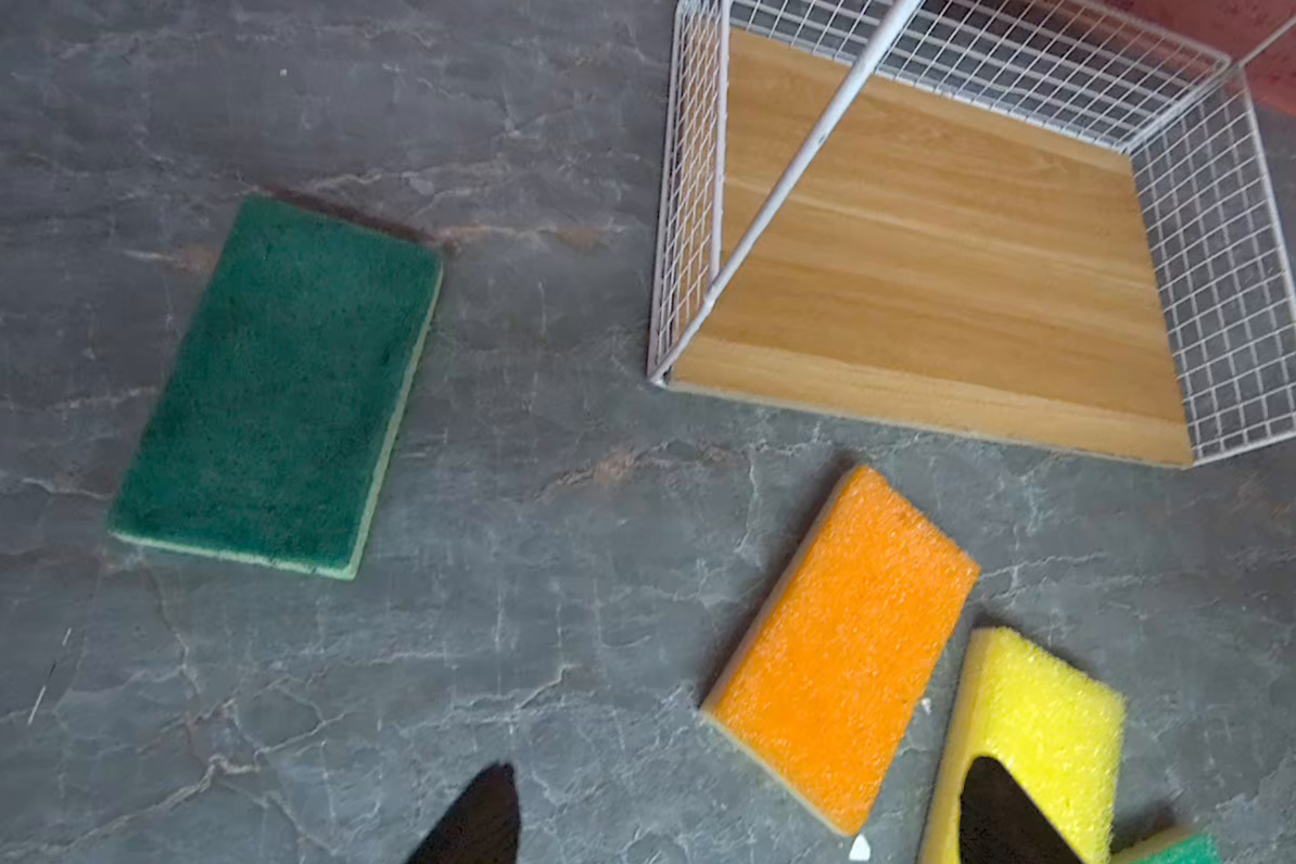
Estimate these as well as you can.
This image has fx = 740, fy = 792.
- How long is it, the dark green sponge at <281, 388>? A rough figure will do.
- 116mm.
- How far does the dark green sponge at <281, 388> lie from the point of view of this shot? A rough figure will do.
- The dark green sponge at <281, 388> sits about 247mm away.
